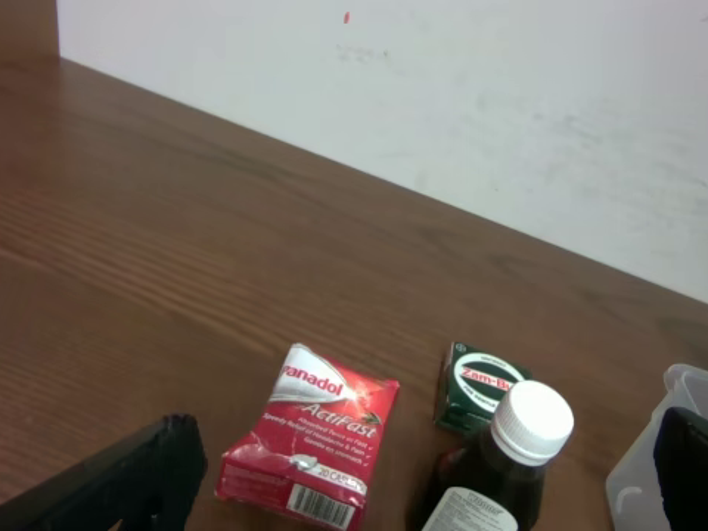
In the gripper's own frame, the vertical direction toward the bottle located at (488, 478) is down.
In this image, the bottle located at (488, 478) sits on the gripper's right.
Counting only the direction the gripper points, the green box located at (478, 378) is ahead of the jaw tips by 0.19 m.
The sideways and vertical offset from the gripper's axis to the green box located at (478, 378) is 0.04 m right and 0.14 m down.
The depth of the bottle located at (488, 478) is 0.20 m.
